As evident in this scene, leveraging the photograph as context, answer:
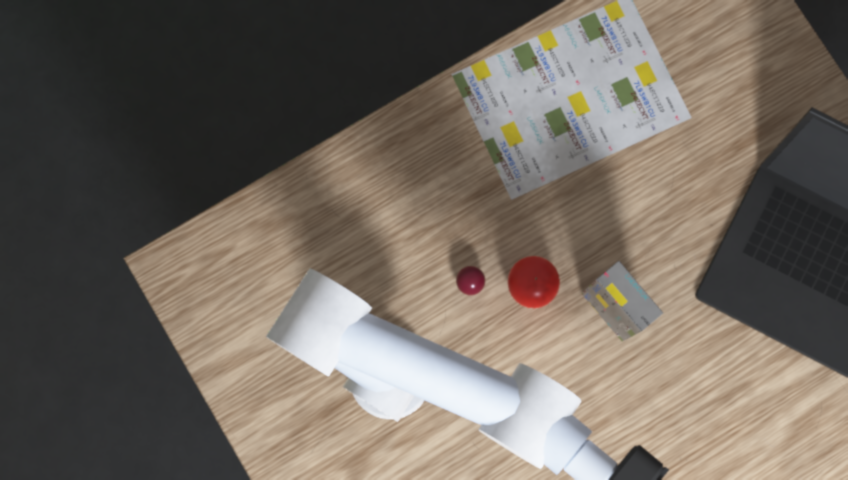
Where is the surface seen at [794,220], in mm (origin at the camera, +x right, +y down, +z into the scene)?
(541, -28, 1922)

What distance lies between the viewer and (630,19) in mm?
1982

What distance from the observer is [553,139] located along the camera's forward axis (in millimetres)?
1952

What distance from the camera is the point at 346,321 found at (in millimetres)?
1524

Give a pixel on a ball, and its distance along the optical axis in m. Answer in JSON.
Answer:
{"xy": [470, 280], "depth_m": 1.876}

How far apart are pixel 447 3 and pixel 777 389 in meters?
1.245

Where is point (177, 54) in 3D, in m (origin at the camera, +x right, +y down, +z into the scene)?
(-0.521, -0.392, 2.782)

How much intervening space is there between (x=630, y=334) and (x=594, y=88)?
1.274ft

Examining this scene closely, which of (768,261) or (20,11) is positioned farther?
(20,11)

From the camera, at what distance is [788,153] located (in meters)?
1.862

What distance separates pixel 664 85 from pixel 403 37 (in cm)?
93.8

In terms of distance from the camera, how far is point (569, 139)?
195.2cm

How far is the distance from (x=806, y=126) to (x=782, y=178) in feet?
0.541

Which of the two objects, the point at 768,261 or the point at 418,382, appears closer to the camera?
the point at 418,382

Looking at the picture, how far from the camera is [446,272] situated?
192.1 cm

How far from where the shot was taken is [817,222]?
6.304ft

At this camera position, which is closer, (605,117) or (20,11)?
(605,117)

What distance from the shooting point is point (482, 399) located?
5.098 ft
